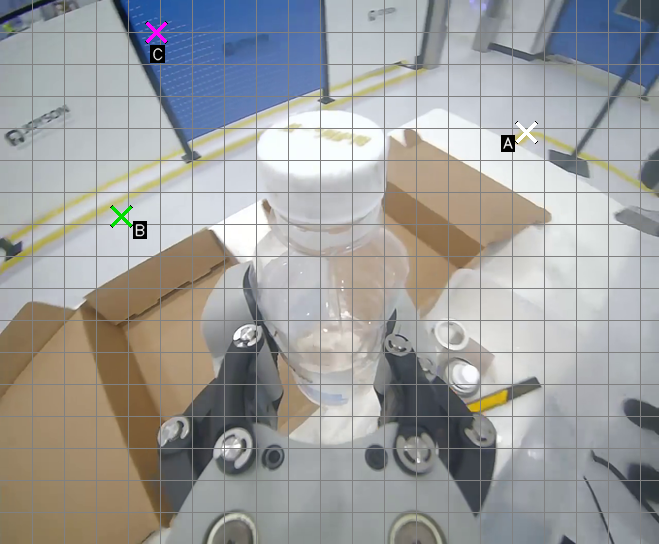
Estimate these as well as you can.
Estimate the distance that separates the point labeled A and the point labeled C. 2.88 meters
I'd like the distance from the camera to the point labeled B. 1.69 meters
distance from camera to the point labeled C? 1.41 meters
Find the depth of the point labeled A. 1.99 meters
